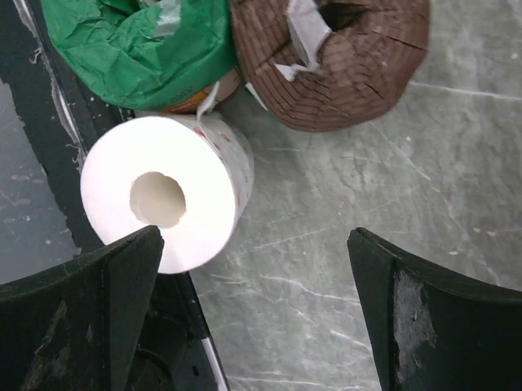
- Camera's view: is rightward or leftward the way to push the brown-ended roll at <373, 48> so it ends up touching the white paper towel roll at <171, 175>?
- leftward
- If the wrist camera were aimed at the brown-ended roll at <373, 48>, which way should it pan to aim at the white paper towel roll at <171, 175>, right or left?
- left
